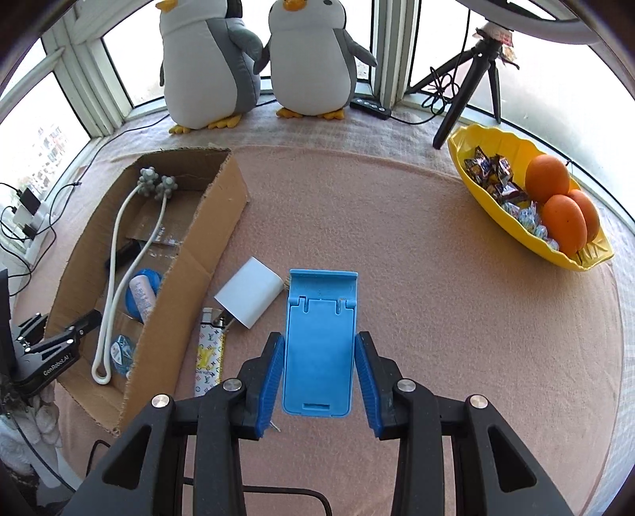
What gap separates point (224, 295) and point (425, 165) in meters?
0.270

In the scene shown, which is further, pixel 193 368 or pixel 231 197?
pixel 231 197

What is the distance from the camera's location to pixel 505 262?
0.666ft

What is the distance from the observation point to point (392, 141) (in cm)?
28.5

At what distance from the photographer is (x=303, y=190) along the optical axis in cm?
24.7

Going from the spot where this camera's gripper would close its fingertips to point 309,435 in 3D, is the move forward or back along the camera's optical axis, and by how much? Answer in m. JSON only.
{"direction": "forward", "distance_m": 0.026}

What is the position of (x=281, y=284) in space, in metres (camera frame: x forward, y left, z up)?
(0.189, 0.029, -0.006)

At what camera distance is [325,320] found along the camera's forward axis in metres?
0.120

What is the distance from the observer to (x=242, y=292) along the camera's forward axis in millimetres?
180

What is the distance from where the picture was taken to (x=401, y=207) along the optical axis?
234mm

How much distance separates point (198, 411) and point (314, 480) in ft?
0.445

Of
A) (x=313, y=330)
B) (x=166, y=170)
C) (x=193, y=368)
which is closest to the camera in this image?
(x=313, y=330)

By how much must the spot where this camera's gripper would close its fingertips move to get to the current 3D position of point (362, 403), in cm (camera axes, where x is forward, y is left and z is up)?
(3.5, -3.1, -5.9)

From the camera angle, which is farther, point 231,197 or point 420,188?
point 420,188

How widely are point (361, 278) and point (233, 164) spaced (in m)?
0.150

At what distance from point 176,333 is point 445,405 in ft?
0.592

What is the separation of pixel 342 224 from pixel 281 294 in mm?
88

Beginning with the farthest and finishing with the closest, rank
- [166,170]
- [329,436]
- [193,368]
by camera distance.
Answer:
[166,170] → [193,368] → [329,436]

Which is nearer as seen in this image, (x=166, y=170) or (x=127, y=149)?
(x=166, y=170)

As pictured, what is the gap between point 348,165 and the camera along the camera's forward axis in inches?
10.26

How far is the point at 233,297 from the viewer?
0.178m

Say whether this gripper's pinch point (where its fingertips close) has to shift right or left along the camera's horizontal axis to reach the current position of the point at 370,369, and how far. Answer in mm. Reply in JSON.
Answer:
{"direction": "right", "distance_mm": 19}

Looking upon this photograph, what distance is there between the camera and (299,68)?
237 mm

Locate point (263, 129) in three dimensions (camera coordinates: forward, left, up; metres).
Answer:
(0.309, 0.082, 0.216)

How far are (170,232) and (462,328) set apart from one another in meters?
0.302

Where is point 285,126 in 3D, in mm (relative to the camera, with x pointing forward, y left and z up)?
(307, 49, 217)

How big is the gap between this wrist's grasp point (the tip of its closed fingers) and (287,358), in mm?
22
